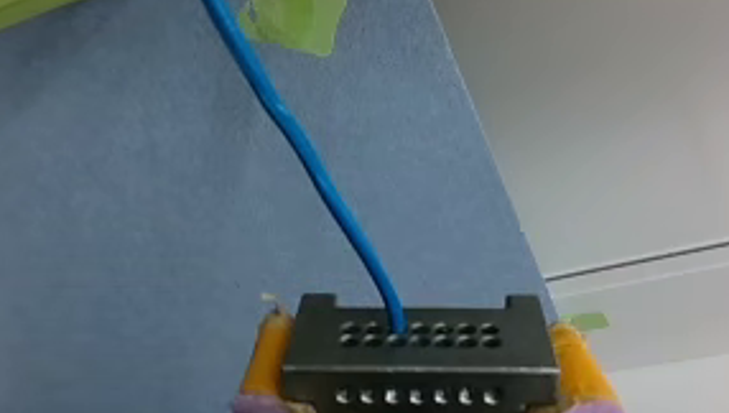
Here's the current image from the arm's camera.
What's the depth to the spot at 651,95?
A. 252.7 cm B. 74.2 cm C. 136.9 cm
B.
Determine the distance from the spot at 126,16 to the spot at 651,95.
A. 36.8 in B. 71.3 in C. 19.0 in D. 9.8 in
C.
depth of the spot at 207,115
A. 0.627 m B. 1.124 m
A.
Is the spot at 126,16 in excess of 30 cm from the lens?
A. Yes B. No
A.
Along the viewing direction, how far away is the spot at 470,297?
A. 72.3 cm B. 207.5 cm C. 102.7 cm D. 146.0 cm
A.
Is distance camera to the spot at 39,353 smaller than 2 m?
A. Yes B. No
A.
